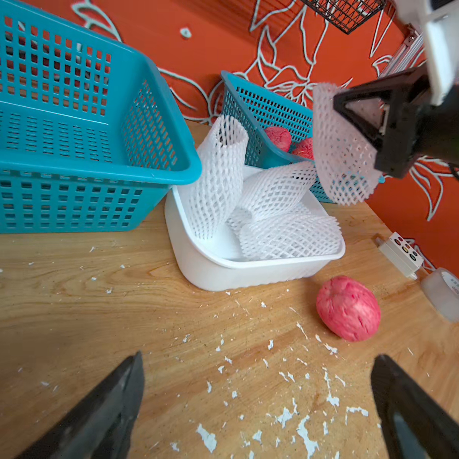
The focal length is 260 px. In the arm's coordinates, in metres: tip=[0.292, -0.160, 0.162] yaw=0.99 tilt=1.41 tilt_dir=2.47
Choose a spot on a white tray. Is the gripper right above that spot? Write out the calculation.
White tray: pixel (246, 274)
Going straight down, the gripper lands: below the image
Offset right in the image ≈ 0.037 m
Offset up in the image ≈ 0.138 m
Image right, in the arm's axes = (cos(yaw), sin(yaw)) = (cos(0.99), sin(0.99)) = (0.549, 0.836)
Image up, in the arm's axes = (-sin(yaw), cos(yaw)) = (-0.836, 0.549)
Move = offset right × image right + offset up × image up = 0.037 × (0.549, 0.836) + 0.138 × (-0.836, 0.549) = (-0.095, 0.107) m
Goal = tip + move = (0.292, -0.160) + (-0.095, 0.107) = (0.197, -0.053) m
Length of the move = √((-0.095)² + 0.107²) = 0.143 m
Lined up (within 0.02 m)? 0.143 ≥ 0.02, so no
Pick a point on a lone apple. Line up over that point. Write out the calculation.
Lone apple: pixel (349, 308)
Going straight down, the gripper lands: below the image
Offset right in the image ≈ 0.164 m
Offset up in the image ≈ 0.133 m
Image right, in the arm's axes = (cos(yaw), sin(yaw)) = (cos(0.99), sin(0.99)) = (0.549, 0.836)
Image up, in the arm's axes = (-sin(yaw), cos(yaw)) = (-0.836, 0.549)
Move = offset right × image right + offset up × image up = 0.164 × (0.549, 0.836) + 0.133 × (-0.836, 0.549) = (-0.021, 0.210) m
Goal = tip + move = (0.292, -0.160) + (-0.021, 0.210) = (0.271, 0.050) m
Length of the move = √((-0.021)² + 0.210²) = 0.211 m
Lined up before moving (within 0.02 m)? 0.211 ≥ 0.02, so no
